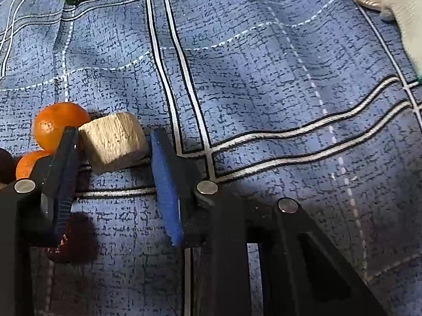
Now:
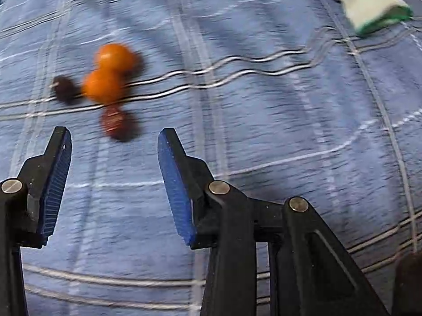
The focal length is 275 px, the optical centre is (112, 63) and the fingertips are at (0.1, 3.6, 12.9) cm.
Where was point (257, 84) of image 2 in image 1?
[286, 183]
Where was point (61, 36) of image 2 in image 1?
[1, 74]
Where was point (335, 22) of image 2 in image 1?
[391, 58]
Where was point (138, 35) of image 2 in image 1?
[100, 82]
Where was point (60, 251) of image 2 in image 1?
out of view
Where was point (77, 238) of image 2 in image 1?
out of view
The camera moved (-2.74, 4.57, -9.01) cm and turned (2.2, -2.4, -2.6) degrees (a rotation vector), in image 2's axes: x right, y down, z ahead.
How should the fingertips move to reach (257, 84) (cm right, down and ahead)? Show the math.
Match in image 1: (286, 183)
Lens distortion: too large to triangulate
Depth by eye ≈ 18.2 cm
Right of the camera ≈ 10.8 cm
Down from the camera ≈ 1.5 cm
Offset = (right, down, depth) - fingertips = (10.8, 1.5, 18.2) - (0.1, 3.6, 12.9) = (10.7, -2.1, 5.3) cm
If I closed now, would that point be between the fingertips? no
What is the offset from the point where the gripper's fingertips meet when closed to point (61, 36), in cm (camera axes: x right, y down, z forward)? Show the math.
Match in image 1: (1, 74)
Lens distortion: too large to triangulate
Depth by eye ≈ 32.2 cm
Right of the camera = (x - centre x) · depth / focal length = (61 - 112) · 32.2 / 275 = -6.0 cm
Down from the camera = (y - centre y) · depth / focal length = (36 - 63) · 32.2 / 275 = -3.2 cm
Offset = (right, down, depth) - fingertips = (-6.0, -3.2, 32.2) - (0.1, 3.6, 12.9) = (-6.1, -6.8, 19.3) cm
If I closed now, would that point be between the fingertips? no
